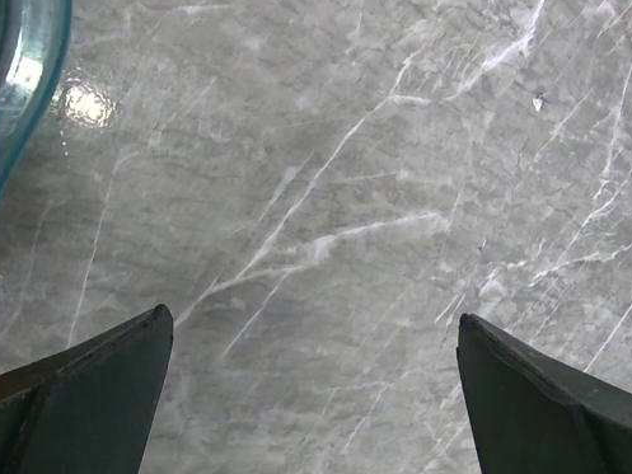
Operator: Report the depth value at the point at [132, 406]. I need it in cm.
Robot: ~12.1 cm
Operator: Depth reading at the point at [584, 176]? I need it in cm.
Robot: ~36.9 cm
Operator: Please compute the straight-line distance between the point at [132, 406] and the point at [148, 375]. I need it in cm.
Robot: ~1.2 cm
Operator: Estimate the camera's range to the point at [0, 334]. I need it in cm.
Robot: ~21.5 cm
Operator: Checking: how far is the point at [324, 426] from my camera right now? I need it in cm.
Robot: ~29.3 cm
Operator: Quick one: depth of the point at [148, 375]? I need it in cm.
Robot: ~13.1 cm
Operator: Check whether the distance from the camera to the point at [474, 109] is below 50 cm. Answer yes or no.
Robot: yes
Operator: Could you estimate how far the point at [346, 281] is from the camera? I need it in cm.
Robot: ~28.8 cm
